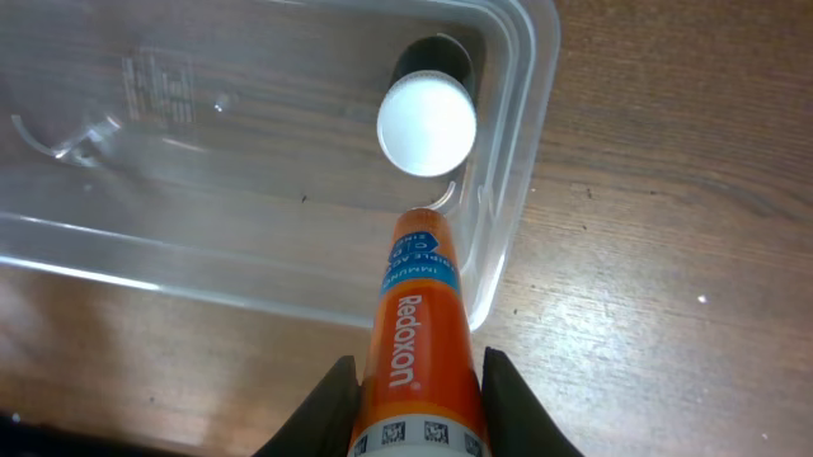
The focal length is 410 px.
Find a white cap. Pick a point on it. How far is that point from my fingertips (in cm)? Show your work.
Where the fingertips would meet: pixel (402, 378), depth ≈ 9.5 cm
White cap: pixel (427, 116), depth ≈ 11.9 cm
Ahead = object depth - fingertip depth = 11.9 - 9.5 = 2.4 cm
Right of the fingertips ≈ 0.7 cm
Down from the fingertips ≈ -6.7 cm
Distance = sqrt(ahead^2 + right^2 + down^2) = sqrt(2.4^2 + 0.7^2 + (-6.7)^2) = 7.2 cm
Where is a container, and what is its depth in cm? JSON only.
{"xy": [201, 183], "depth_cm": 26.5}
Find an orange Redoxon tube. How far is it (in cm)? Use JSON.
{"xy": [419, 419], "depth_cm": 7.2}
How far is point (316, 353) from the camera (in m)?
0.311
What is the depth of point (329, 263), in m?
0.278
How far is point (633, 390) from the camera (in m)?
0.291
